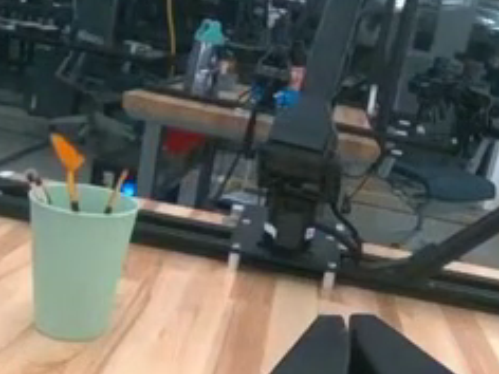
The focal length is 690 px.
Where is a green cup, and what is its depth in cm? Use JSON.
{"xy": [81, 239], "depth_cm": 49.4}
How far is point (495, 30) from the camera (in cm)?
451.1
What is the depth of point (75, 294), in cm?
51.2
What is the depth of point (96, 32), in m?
3.721
